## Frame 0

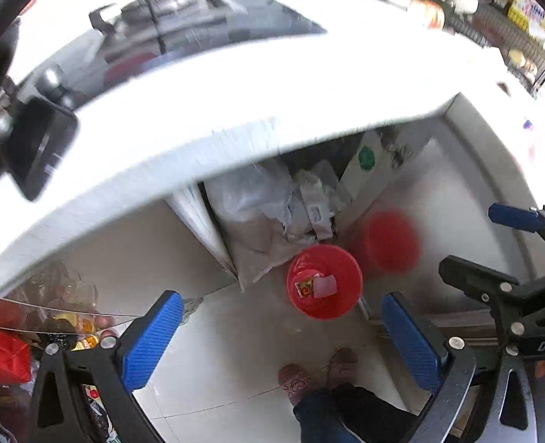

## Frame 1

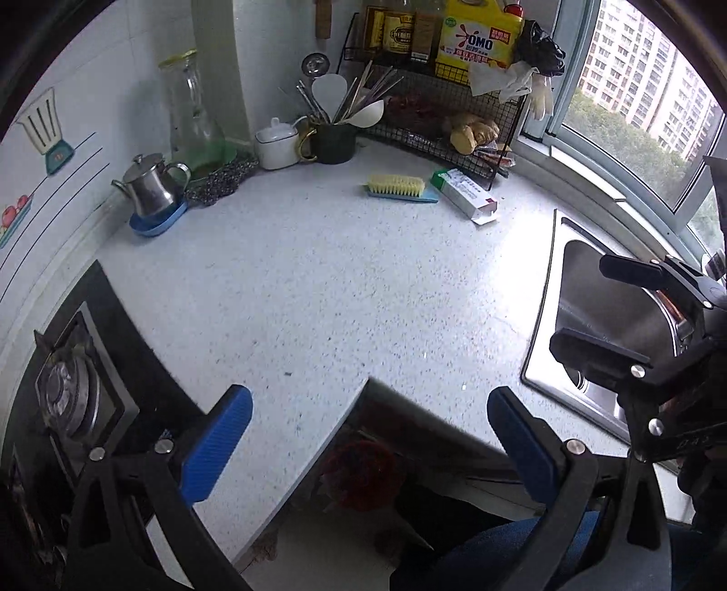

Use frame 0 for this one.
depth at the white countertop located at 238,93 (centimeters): 13.5
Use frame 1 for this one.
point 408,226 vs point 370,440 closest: point 408,226
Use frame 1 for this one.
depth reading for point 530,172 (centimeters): 47.4
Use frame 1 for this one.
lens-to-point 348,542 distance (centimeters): 71.0
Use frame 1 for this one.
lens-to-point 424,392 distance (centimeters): 26.0
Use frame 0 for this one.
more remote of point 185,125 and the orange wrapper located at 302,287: orange wrapper located at 302,287
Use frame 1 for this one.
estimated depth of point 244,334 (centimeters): 28.1
